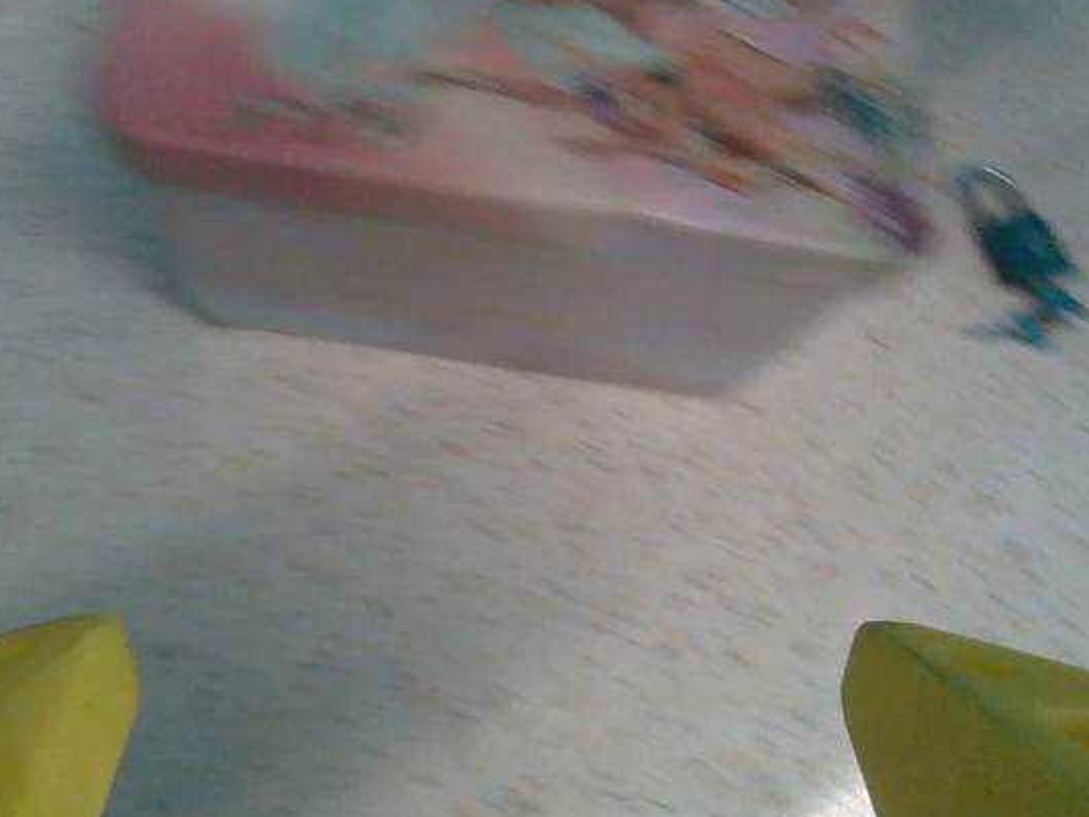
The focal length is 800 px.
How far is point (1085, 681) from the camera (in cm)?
7.3
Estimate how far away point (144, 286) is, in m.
0.23
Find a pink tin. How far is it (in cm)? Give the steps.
Position in the image: (591, 129)
Opposite edges: (121, 136), (922, 136)
Apparent size = 922 - 121 = 801 px
Physical size ~ 16.9 cm
Depth = focal length * physical size / apparent size = 800 * 16.9 / 801 = 16.9 cm
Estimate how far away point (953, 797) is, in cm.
7.4
